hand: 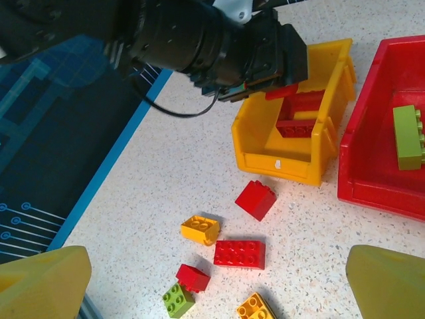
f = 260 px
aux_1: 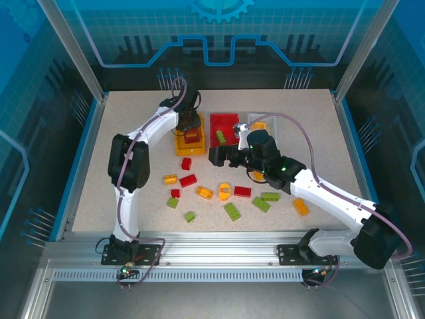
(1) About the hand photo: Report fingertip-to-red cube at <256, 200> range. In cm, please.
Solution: 24.8 centimetres
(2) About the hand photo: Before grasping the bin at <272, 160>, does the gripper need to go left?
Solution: no
